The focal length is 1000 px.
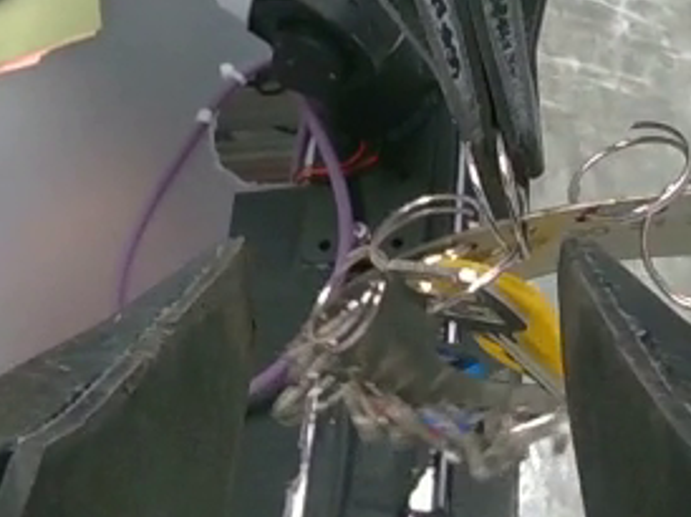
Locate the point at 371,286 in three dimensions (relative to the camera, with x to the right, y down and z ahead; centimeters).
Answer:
(0.5, 0.5, 18.6)

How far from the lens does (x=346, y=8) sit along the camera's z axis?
43.3 cm

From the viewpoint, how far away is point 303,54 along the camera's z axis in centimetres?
45.3

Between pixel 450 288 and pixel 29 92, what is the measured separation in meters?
0.55

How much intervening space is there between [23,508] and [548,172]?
18.49 inches

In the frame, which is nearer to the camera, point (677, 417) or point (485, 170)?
point (677, 417)

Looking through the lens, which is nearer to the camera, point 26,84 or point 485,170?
point 485,170

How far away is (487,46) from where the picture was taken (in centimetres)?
15.7

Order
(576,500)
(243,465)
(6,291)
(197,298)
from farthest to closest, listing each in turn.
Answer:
(6,291) → (243,465) → (576,500) → (197,298)

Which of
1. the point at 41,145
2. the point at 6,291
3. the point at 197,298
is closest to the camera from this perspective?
the point at 197,298

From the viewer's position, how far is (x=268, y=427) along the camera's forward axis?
1.651 ft

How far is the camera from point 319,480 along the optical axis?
0.48 m

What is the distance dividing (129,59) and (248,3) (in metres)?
0.21

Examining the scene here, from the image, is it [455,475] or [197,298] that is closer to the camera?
[197,298]

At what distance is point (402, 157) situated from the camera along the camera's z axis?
53.9 centimetres

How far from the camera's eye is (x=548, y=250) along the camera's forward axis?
6.71 inches

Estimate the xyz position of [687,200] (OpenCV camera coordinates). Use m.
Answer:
(0.062, -0.010, 0.174)

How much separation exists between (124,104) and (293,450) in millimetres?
257

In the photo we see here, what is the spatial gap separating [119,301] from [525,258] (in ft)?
1.39

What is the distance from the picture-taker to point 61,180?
61.9cm

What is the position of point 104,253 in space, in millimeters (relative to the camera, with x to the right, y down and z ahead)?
(-136, -4, 583)

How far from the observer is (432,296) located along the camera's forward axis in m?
0.18

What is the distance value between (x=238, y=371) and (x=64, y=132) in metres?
0.53
